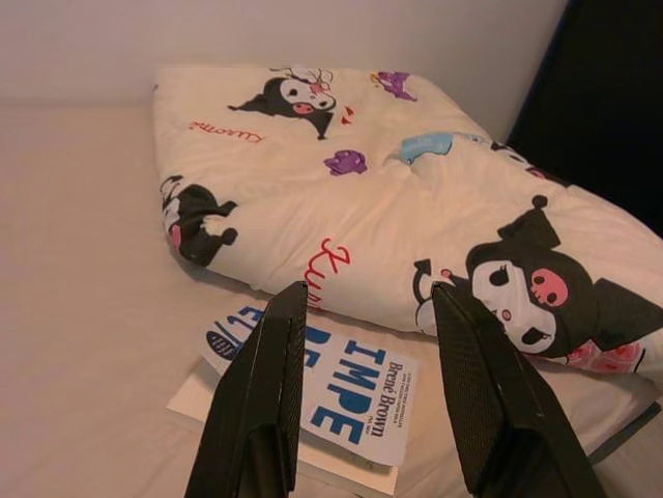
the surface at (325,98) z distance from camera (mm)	831
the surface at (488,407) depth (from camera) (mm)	74
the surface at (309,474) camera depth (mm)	335
